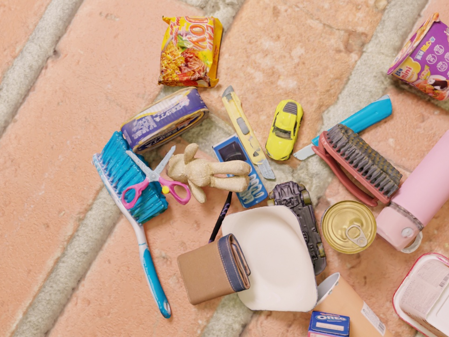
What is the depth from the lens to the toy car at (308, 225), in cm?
69.3
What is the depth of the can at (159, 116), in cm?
72.9
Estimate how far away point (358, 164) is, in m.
0.649
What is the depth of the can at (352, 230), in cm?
65.1
